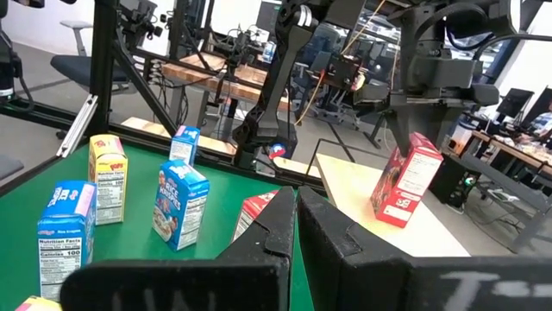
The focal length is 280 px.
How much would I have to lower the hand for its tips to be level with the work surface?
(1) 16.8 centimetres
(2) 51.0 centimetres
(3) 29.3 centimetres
3
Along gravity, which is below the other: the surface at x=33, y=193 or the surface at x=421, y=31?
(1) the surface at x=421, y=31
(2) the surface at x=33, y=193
2
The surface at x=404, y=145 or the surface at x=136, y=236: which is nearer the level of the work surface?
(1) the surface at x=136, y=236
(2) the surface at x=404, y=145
1
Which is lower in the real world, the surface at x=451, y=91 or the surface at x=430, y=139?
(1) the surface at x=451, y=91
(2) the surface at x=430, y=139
2
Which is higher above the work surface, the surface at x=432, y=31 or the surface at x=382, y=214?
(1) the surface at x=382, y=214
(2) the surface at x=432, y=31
2
